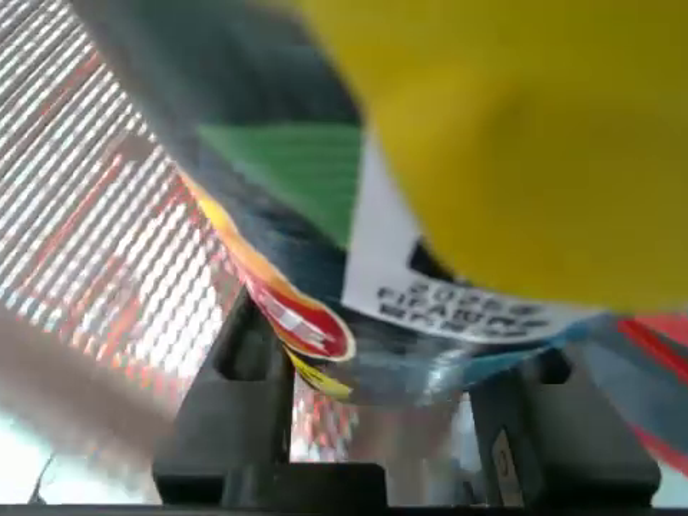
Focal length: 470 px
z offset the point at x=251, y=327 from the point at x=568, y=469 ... 2.2 centimetres
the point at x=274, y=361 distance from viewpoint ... 8.7 centimetres
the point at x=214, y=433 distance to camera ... 7.4 centimetres
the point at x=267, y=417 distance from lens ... 7.7 centimetres
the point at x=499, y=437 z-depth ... 8.5 centimetres
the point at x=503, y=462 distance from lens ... 8.3 centimetres
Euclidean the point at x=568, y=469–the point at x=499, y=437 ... 1.7 centimetres
